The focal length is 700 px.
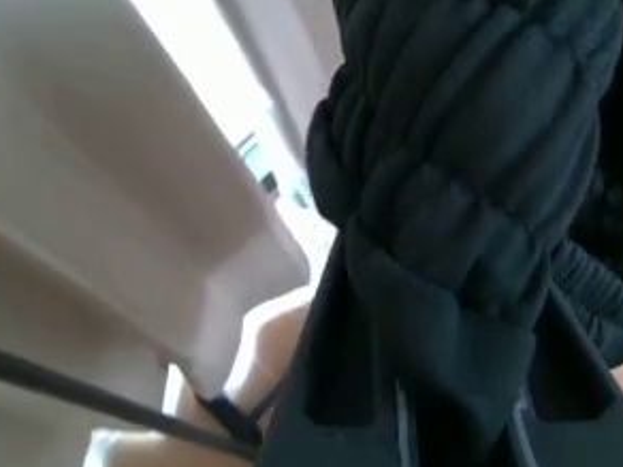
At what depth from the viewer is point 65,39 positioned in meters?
0.66

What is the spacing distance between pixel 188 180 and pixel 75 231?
17.7 cm

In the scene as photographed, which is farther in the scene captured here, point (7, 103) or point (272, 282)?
point (272, 282)

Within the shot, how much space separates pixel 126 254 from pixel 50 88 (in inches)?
9.92

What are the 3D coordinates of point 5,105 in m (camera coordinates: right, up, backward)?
(-0.277, 0.117, -0.665)

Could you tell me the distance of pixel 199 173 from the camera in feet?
3.00

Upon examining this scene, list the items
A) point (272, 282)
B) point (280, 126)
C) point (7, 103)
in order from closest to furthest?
point (7, 103) < point (280, 126) < point (272, 282)

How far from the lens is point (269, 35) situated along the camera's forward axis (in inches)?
32.52

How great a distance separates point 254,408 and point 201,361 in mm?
172

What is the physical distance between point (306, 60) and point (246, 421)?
62.3cm

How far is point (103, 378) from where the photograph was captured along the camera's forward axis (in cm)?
106.1

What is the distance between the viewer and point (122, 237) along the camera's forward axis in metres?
0.88

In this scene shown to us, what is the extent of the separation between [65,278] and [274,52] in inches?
13.83

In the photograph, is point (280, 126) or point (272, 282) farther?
point (272, 282)

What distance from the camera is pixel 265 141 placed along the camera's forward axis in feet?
3.17

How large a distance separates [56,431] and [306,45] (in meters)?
0.71

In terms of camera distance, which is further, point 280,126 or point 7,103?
point 280,126

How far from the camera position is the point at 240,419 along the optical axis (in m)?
1.21

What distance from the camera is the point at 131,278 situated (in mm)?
897

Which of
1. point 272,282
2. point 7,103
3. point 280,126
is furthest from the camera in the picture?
point 272,282

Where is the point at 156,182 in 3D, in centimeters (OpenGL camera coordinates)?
(-18.7, 6.3, -87.9)

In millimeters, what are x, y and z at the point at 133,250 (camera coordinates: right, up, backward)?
(-221, -21, -900)

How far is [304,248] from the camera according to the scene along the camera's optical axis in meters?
1.25
